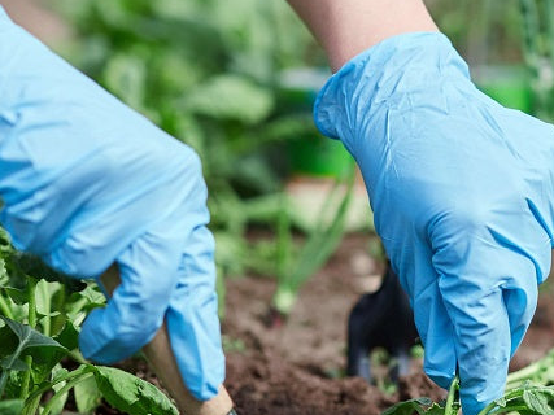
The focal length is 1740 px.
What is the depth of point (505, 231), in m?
0.837
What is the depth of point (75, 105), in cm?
77.6
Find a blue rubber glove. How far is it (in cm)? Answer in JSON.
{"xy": [454, 201], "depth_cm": 82.8}
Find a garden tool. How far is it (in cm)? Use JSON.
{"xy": [195, 409], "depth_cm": 79.2}
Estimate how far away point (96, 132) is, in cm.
77.1
